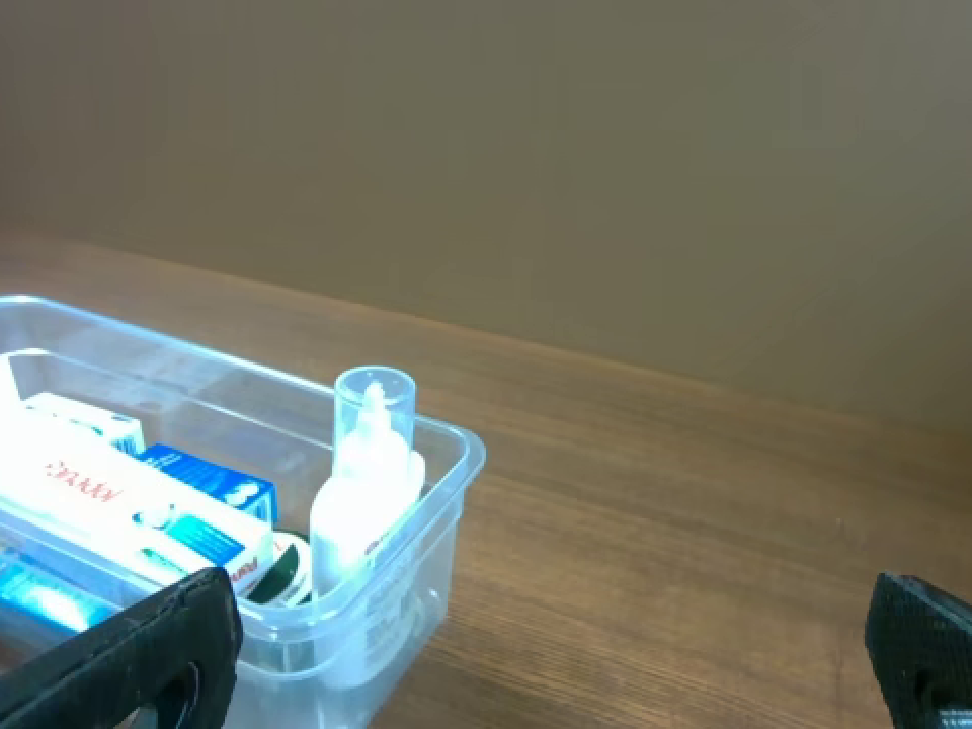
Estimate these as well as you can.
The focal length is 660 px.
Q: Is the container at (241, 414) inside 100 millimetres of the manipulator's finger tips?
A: No.
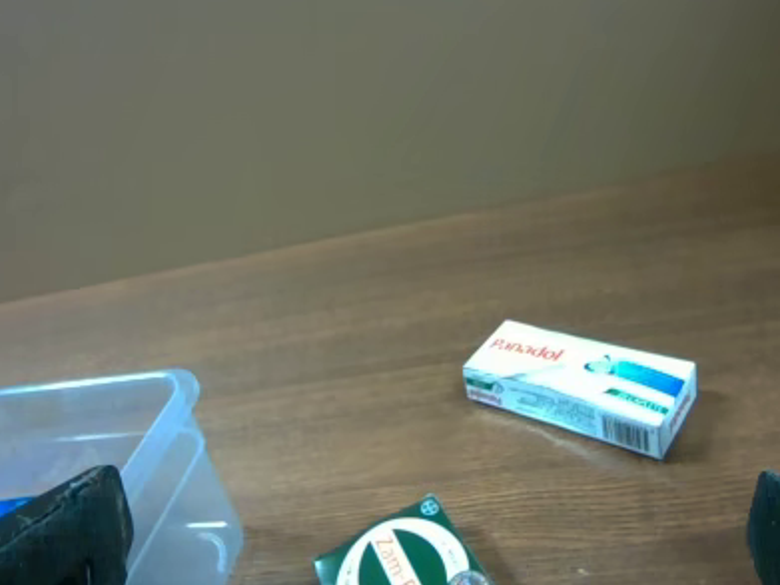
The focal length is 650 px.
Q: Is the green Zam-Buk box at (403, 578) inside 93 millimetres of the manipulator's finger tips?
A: No.
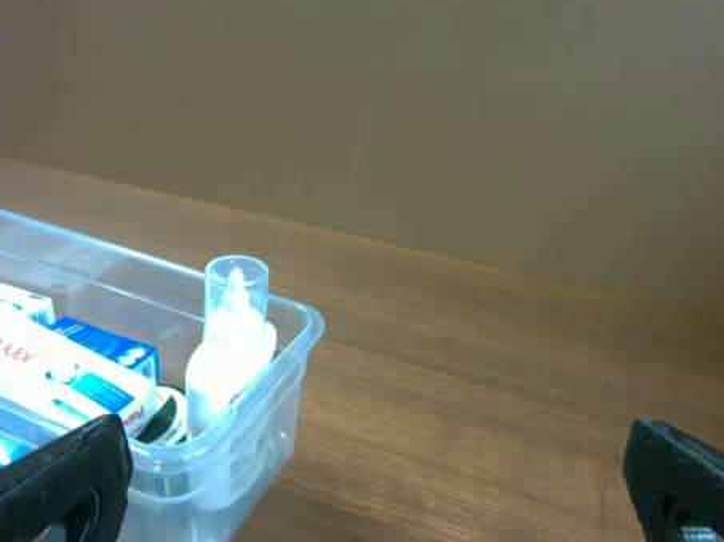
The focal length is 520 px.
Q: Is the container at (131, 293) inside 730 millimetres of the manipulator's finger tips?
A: Yes.
